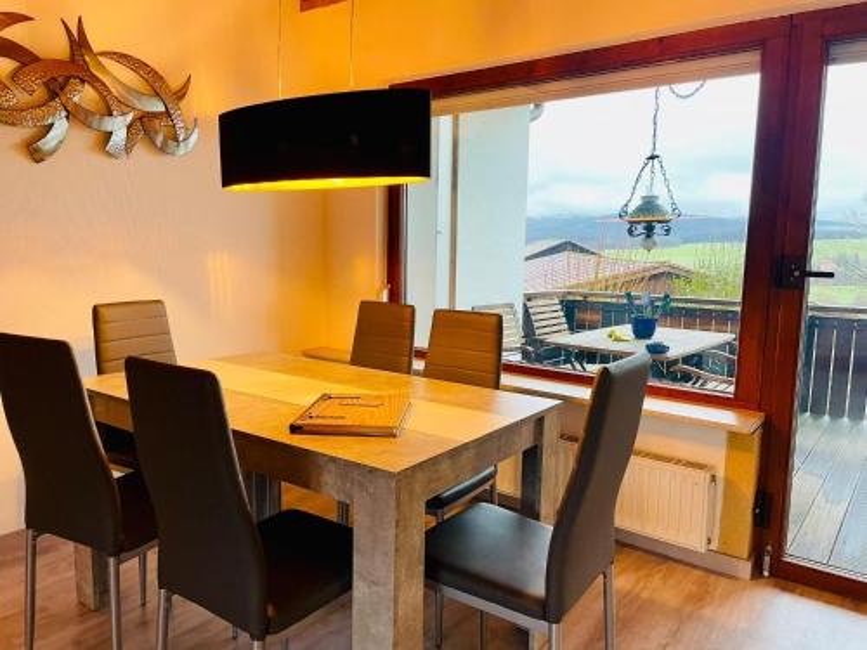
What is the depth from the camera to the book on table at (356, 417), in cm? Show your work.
Edges: (293, 420), (404, 420)
Actual size across the view ≈ 33.7 cm
Apparent size = 404 − 293 = 111 px
Focal length ≈ 660 px
Distance = focal length × actual size / apparent size = 660 × 33.7 / 111 = 200.4 cm
